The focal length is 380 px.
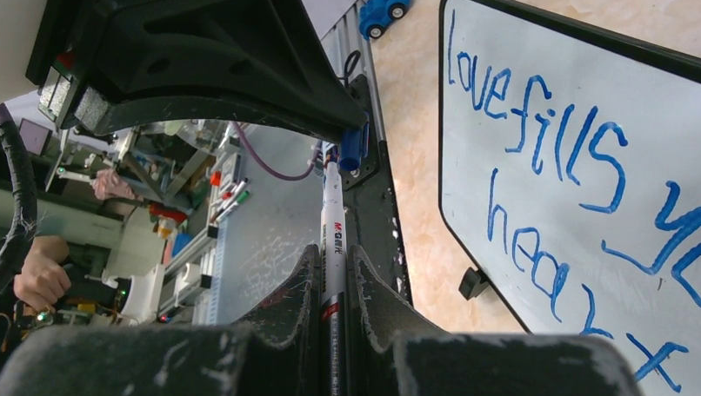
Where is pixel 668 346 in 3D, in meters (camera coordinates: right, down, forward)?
(0.137, 0.064, 0.160)

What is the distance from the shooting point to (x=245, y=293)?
26.14 inches

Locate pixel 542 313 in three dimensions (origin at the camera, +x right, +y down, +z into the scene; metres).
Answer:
(0.127, 0.077, 0.247)

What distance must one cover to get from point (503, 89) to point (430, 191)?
21.9 cm

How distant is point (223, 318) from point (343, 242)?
638 millimetres

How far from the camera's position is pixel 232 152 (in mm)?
926

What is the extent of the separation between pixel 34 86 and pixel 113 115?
3.0cm

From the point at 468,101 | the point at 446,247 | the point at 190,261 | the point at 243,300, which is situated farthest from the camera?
the point at 190,261

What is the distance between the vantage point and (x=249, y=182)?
0.815m

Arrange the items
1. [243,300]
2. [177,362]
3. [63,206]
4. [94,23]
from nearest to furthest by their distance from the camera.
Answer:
[177,362] → [94,23] → [243,300] → [63,206]

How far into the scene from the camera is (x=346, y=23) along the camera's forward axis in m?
0.723

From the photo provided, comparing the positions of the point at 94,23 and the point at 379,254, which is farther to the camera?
the point at 379,254

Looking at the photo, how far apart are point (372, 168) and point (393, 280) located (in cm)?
15.7

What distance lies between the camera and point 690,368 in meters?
0.153

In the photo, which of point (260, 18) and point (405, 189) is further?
point (405, 189)

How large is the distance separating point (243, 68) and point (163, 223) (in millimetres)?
4372

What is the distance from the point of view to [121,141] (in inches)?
115.47

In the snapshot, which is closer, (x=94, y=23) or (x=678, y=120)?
(x=94, y=23)

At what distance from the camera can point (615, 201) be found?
0.164m

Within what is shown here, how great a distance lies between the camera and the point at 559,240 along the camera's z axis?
20.8 cm

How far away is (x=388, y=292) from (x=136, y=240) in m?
4.962

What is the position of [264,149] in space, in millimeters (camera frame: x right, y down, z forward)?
(-186, -104, 817)

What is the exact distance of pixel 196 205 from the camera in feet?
12.305
